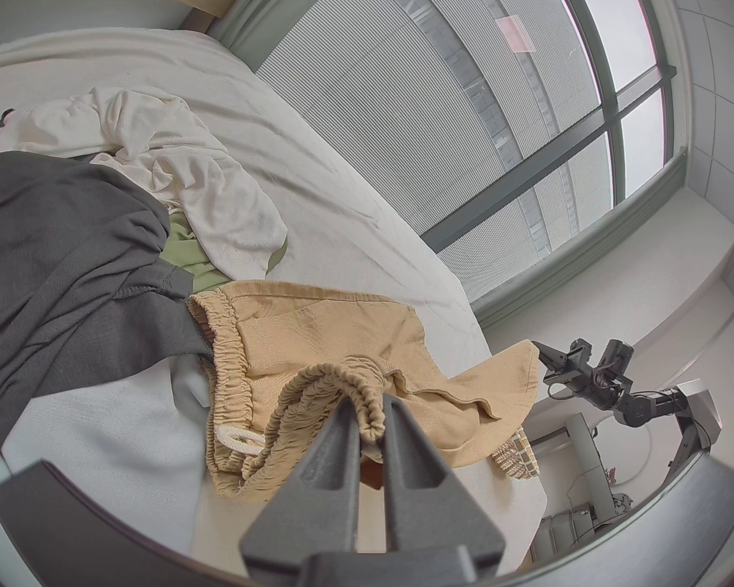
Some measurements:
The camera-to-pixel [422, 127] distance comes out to 1025 mm.
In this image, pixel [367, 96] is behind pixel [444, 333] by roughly 180 mm.
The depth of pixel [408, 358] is 440 mm.
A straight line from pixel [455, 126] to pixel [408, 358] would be 1217 mm long.
